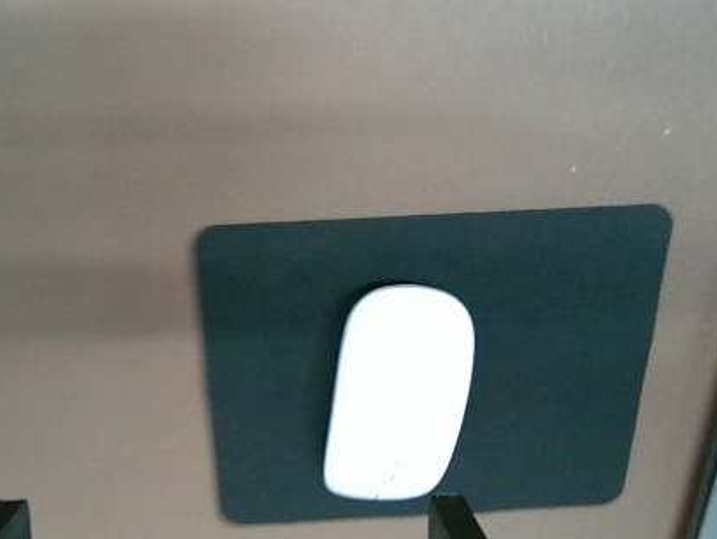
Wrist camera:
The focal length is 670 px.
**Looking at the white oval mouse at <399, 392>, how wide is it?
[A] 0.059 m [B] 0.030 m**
A

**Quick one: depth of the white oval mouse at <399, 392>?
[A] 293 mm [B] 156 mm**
A

